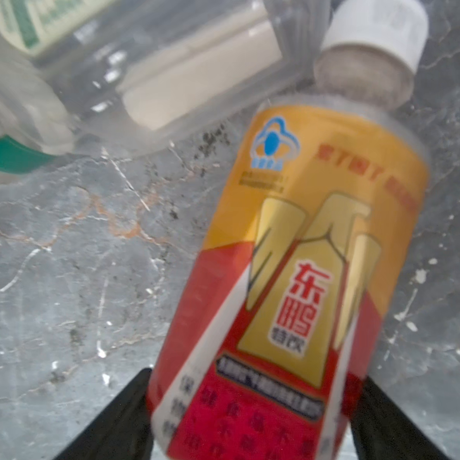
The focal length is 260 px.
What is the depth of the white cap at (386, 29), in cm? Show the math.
Physical span ~ 2.8 cm
Edge pixels: (334, 16), (426, 39)
Span in pixels = sqrt((426 - 334)**2 + (39 - 16)**2) = 95 px
Distance from the camera = focal length * physical span / span in pixels = 260 * 2.8 / 95 = 7.7 cm
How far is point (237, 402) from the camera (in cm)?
6.2
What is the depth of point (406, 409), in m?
0.111
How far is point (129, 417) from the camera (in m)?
0.070
